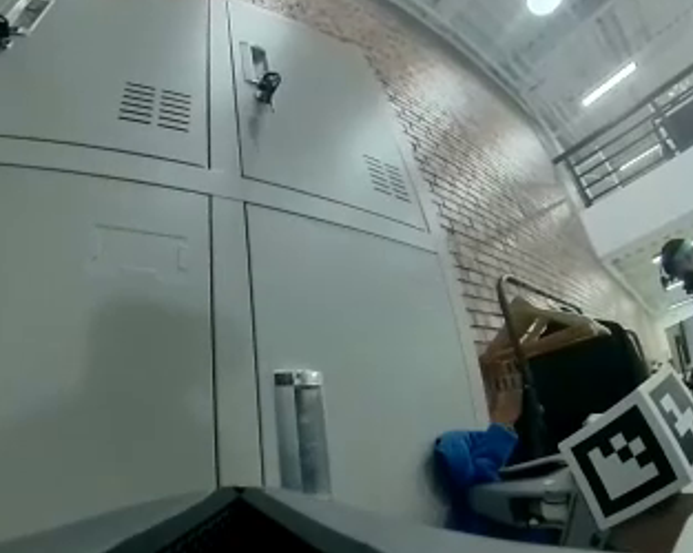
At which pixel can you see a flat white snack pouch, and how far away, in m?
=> This image doesn't seem to have a flat white snack pouch in it.
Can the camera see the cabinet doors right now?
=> yep
